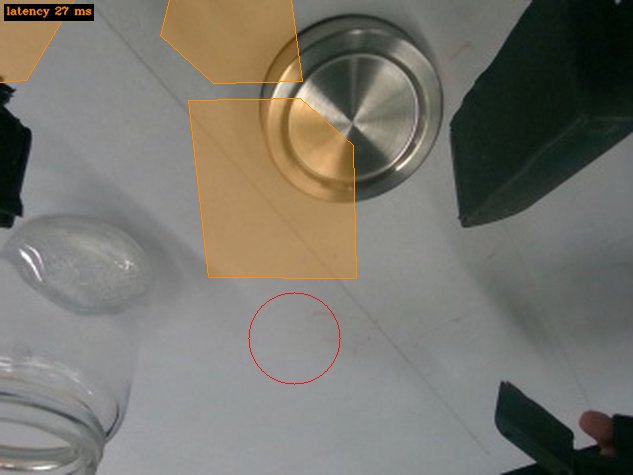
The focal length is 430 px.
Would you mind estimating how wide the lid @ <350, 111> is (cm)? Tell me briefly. Looks like 6.9 cm.
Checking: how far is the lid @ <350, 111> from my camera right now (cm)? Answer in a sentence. I'd estimate 16.7 cm.
